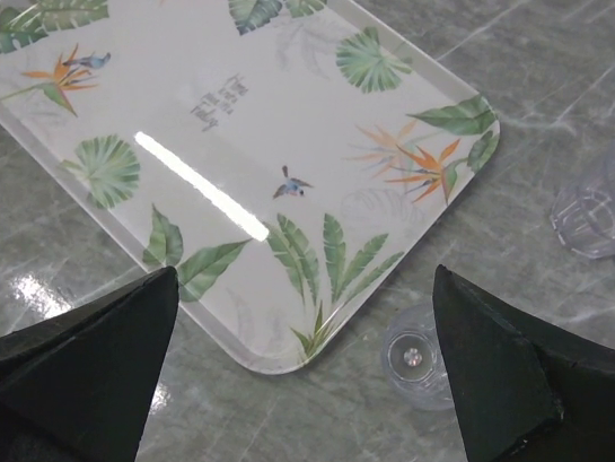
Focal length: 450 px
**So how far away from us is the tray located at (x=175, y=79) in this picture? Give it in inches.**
16.1 inches

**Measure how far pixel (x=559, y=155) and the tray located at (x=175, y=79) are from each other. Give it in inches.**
14.0 inches

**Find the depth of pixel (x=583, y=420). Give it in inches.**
2.5 inches

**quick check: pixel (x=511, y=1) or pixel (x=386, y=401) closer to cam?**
Pixel (x=386, y=401)

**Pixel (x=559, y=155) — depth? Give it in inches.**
15.4 inches

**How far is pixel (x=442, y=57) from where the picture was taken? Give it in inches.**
16.6 inches

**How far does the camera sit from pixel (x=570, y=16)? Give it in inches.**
17.1 inches

